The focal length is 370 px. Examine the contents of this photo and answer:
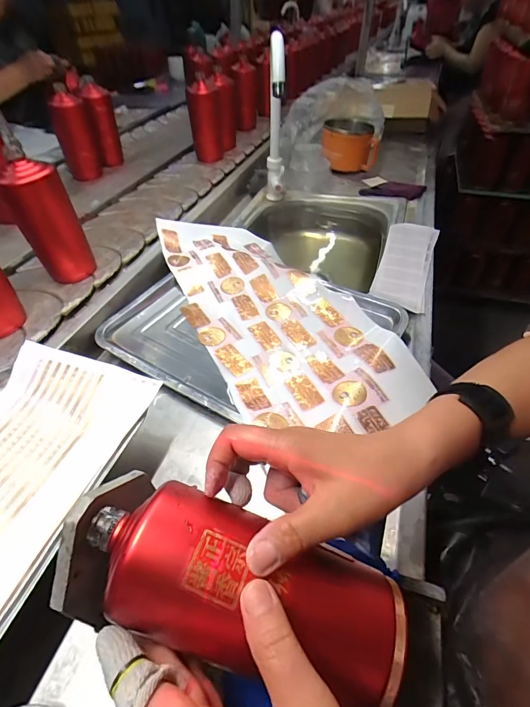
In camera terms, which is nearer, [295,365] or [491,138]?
[295,365]

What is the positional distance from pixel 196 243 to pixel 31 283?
0.295m

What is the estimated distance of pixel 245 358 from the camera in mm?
505

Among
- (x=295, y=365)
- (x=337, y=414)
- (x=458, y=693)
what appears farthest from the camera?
(x=295, y=365)

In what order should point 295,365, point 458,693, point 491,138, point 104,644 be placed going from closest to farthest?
point 104,644, point 458,693, point 295,365, point 491,138

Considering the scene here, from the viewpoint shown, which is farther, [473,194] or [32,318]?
[473,194]

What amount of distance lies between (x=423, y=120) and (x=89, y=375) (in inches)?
53.90

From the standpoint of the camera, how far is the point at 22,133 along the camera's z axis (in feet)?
4.684

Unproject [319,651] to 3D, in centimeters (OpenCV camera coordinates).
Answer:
(3.1, 16.9, 20.8)

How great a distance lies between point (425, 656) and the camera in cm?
26.0

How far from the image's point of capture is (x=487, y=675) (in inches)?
9.61

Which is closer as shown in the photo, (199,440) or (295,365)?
(199,440)

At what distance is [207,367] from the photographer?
49.9 cm

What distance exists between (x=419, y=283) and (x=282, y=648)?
1.820ft

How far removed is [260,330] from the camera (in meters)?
0.544

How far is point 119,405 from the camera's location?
1.261ft

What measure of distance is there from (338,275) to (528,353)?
21.66 inches

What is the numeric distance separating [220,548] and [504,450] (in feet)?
0.722

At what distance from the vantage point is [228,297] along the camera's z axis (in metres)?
0.601

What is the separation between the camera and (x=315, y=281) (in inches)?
23.37

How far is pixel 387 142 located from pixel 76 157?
90.9 centimetres

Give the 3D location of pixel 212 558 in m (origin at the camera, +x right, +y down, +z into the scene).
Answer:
(-0.030, 0.116, 0.208)

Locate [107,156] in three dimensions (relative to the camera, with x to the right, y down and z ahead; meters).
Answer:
(-0.445, -0.558, 1.038)
